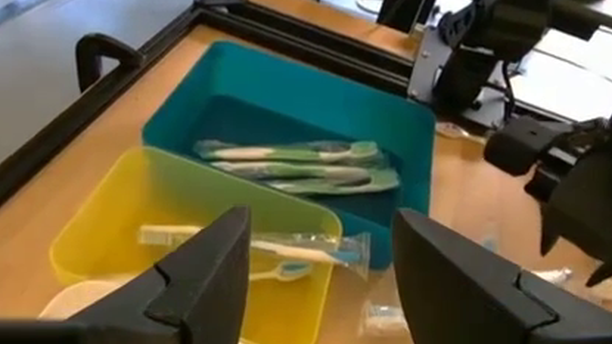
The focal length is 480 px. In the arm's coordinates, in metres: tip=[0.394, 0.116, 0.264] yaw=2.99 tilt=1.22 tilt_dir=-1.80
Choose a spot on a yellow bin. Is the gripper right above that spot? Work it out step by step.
Yellow bin: pixel (124, 203)
Spot straight below the gripper: below the image
Error right in the image ≈ -0.091 m
Error up in the image ≈ 0.201 m
Image right, in the arm's axes = (cos(yaw), sin(yaw)) = (cos(2.99), sin(2.99)) = (-0.989, 0.151)
Image up, in the arm's axes = (-sin(yaw), cos(yaw)) = (-0.151, -0.989)
Move = error right × image right + error up × image up = -0.091 × (-0.989, 0.151) + 0.201 × (-0.151, -0.989) = (0.060, -0.213) m
New position = tip + move = (0.394, 0.116) + (0.060, -0.213) = (0.454, -0.097) m
Length of the move = √(0.060² + (-0.213)²) = 0.221 m
Lined up (within 0.02 m)? 0.221 ≥ 0.02, so no
